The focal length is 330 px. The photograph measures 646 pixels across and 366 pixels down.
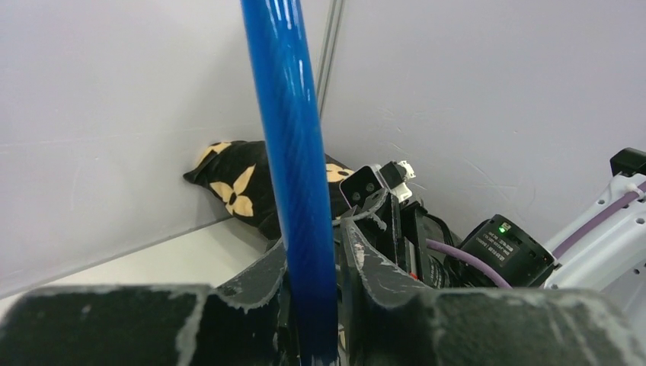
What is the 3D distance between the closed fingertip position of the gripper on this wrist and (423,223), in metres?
0.13

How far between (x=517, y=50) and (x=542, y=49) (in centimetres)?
4.4

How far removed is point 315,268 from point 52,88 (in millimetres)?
605

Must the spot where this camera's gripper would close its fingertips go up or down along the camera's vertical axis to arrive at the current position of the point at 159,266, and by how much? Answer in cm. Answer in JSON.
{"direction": "down", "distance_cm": 14.3}

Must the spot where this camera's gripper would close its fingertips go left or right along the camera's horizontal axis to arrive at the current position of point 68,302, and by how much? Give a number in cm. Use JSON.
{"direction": "left", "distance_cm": 2.6}

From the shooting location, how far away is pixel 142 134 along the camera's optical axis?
2.052 ft

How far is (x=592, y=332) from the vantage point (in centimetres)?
3.3

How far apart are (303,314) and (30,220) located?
2.153 feet

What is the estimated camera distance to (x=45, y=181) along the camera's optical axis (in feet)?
1.73

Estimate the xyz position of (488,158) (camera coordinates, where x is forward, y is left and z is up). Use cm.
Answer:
(75.2, -36.8, 6.0)

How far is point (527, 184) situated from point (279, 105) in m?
0.79

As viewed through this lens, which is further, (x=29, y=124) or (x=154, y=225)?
(x=154, y=225)

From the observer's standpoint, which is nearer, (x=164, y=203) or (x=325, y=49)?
(x=164, y=203)

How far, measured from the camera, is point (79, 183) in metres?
0.57

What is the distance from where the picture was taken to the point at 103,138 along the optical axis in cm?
57.3

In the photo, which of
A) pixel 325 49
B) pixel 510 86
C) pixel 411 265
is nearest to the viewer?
pixel 411 265

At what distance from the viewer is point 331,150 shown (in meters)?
1.01

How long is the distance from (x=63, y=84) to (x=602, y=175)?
0.96m

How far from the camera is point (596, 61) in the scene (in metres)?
0.60

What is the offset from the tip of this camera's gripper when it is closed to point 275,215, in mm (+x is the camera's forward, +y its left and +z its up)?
(483, 99, -41)

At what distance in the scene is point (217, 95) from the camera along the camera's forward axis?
2.379 feet

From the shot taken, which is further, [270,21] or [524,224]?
[524,224]

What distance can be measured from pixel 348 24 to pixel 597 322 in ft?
3.15

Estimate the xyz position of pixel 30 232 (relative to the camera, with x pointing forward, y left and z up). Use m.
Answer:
(0.536, 0.491, -0.079)

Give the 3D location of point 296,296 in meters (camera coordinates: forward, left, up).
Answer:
(0.083, 0.008, -0.028)

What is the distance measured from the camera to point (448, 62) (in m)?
0.76

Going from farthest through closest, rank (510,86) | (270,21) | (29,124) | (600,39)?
(510,86) > (600,39) > (29,124) > (270,21)
